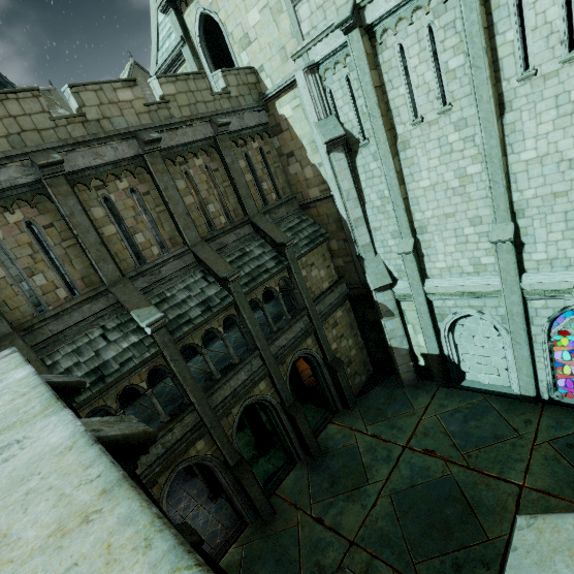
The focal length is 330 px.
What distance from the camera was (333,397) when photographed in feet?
53.9

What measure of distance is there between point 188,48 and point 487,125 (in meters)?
14.0

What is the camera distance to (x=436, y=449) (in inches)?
504

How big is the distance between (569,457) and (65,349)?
16.3 meters

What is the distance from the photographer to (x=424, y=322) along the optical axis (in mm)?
14599

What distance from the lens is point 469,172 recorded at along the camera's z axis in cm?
1149

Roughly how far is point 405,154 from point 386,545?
13597mm

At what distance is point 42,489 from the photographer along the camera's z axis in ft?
6.68

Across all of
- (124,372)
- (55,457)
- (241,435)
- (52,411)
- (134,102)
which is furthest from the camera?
(241,435)

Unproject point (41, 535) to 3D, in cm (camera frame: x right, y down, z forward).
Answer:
(-128, 130, 167)

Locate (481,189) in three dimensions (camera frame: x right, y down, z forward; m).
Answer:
(6.65, -3.30, 11.43)

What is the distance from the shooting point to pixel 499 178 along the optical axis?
34.9 ft

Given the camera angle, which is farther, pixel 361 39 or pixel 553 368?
pixel 553 368

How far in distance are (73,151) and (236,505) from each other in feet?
44.4

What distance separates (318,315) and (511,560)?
1428 cm

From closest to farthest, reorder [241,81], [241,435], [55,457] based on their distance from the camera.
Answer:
[55,457], [241,81], [241,435]

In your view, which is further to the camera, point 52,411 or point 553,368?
point 553,368

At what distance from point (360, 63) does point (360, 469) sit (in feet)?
50.1

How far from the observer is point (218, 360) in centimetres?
1571

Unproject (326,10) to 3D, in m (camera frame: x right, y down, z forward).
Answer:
(1.40, -9.66, 12.03)

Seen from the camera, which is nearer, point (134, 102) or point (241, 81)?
point (134, 102)

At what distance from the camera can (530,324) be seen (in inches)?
473

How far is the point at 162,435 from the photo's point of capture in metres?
10.3
